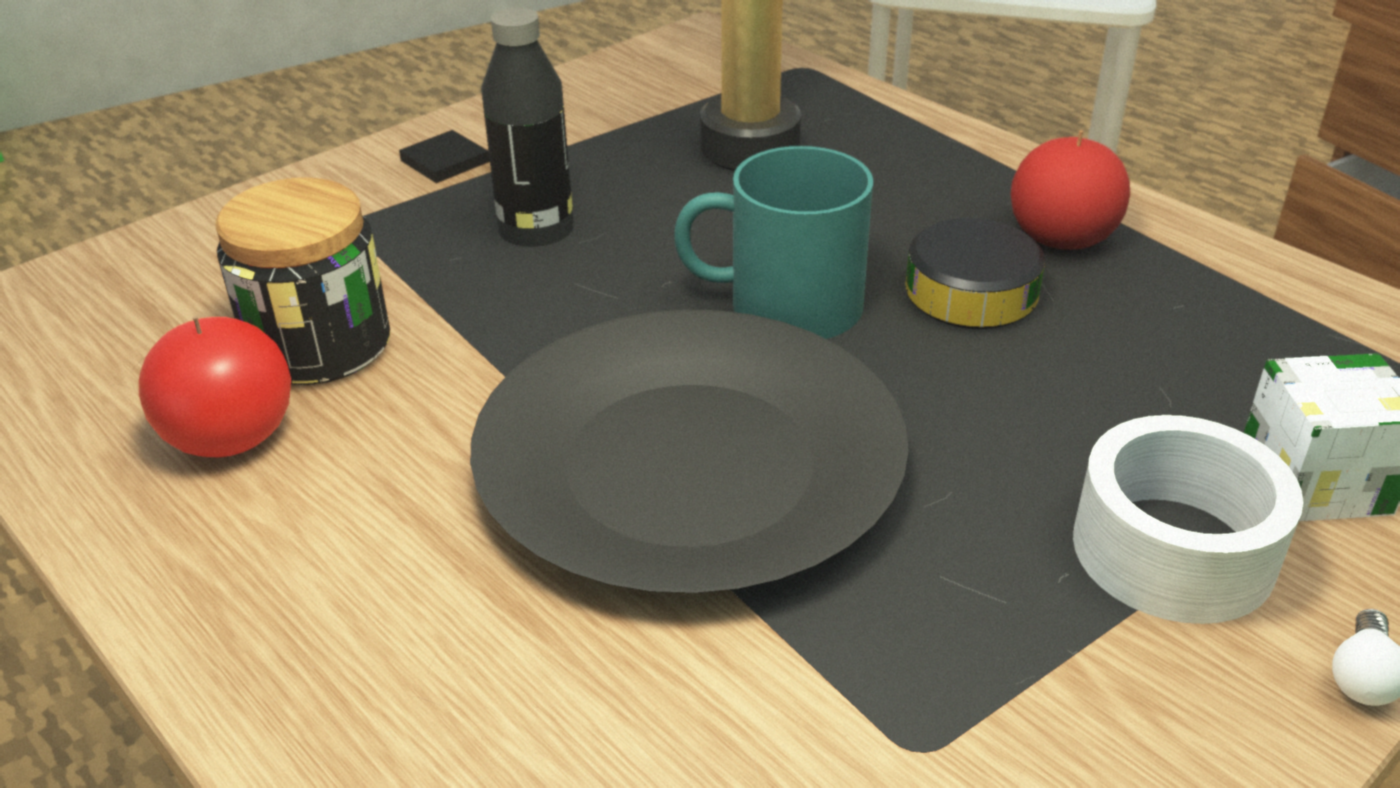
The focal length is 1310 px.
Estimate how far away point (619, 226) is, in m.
0.925
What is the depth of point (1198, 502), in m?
0.689
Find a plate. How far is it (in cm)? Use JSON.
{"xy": [689, 451], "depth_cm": 72.6}
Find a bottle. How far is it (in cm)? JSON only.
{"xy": [526, 134], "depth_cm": 85.3}
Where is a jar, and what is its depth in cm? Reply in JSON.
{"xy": [305, 275], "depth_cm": 73.5}
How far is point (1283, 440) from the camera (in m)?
0.674
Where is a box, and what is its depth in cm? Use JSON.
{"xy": [1333, 431], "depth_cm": 64.4}
